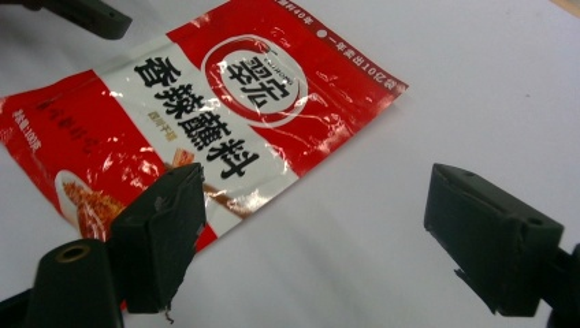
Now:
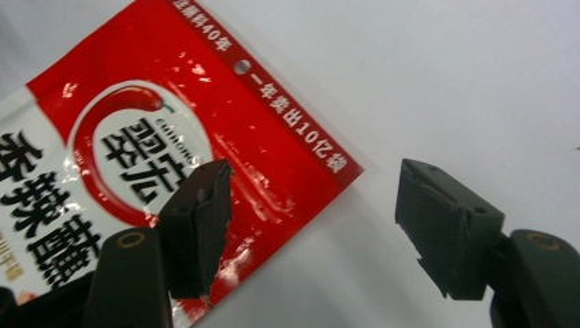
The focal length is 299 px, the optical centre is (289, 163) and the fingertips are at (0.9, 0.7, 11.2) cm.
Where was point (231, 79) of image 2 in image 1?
[315, 40]
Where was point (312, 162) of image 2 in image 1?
[374, 84]
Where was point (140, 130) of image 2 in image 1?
[253, 64]
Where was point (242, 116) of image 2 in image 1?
[324, 59]
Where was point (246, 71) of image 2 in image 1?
[325, 36]
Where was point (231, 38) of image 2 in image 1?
[313, 17]
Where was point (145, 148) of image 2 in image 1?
[257, 74]
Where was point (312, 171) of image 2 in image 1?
[374, 89]
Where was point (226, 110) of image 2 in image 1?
[313, 56]
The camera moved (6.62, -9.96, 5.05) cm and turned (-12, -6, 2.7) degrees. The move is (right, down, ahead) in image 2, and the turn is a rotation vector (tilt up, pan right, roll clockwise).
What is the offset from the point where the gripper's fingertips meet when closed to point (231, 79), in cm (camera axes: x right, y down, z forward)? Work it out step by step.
Match in image 1: (315, 40)
Lens distortion: small
With the camera's turn undone = (315, 40) rotated by (12, 6, -2.7) degrees = (344, -46)
Disparity in y = -46 - 79 = -125 px
Pixels from centre = -46 - 163 = -209 px
Depth = (focal length · move down - pixels from centre · move ahead) / disparity = (299 · (-9.96) - (-209) · 5.05) / (-125) = (-2978.04 - (-1055.45)) / (-125) = -1922.59 / (-125) = 15.4 cm
Right of the camera = (x - centre x) · depth / focal length = (231 - 289) · 15.4 / 299 = -3.0 cm
Down from the camera = (y - centre y) · depth / focal length = (79 - 163) · 15.4 / 299 = -4.3 cm
From the fingertips = (right, down, depth) - fingertips = (-3.0, -4.3, 15.4) - (0.9, 0.7, 11.2) = (-3.9, -5.0, 4.2) cm
Between the fingers? no
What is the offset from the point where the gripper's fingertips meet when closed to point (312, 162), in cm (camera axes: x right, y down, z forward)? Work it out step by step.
Match in image 1: (374, 84)
Lens distortion: small
With the camera's turn undone = (374, 84) rotated by (12, 6, -2.7) degrees = (412, 2)
Disparity in y = 2 - 162 = -160 px
Pixels from centre = 2 - 163 = -161 px
Depth = (focal length · move down - pixels from centre · move ahead) / disparity = (299 · (-9.96) - (-161) · 5.05) / (-160) = (-2978.04 - (-813.05)) / (-160) = -2164.99 / (-160) = 13.5 cm
Right of the camera = (x - centre x) · depth / focal length = (312 - 289) · 13.5 / 299 = 1.0 cm
Down from the camera = (y - centre y) · depth / focal length = (162 - 163) · 13.5 / 299 = 0.0 cm
From the fingertips = (right, down, depth) - fingertips = (1.0, 0.0, 13.5) - (0.9, 0.7, 11.2) = (0.1, -0.7, 2.3) cm
Between the fingers? no
